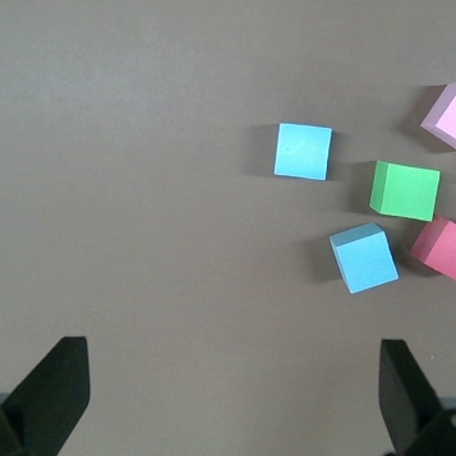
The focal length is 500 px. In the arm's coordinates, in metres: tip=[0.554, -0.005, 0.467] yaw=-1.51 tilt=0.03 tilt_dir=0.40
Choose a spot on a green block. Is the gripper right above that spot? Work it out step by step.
Green block: at (404, 190)
Going straight down, the gripper lands at: (260, 206)
Gap right in the picture ~ 0.168 m
Gap up in the picture ~ 0.022 m
Picture right, in the arm's axes = (cos(yaw), sin(yaw)) = (cos(-1.51), sin(-1.51)) = (0.061, -0.998)
Picture up, in the arm's axes = (-sin(yaw), cos(yaw)) = (0.998, 0.061)
Move = gap right * picture right + gap up * picture up = 0.168 * (0.061, -0.998) + 0.022 * (0.998, 0.061) = (0.032, -0.166) m
New position = tip + move = (0.554, -0.005) + (0.032, -0.166) = (0.586, -0.171) m
Distance to move = sqrt(0.032**2 + (-0.166)**2) = 0.169 m
Lined up (within 0.02 m)? 0.169 >= 0.02, so no
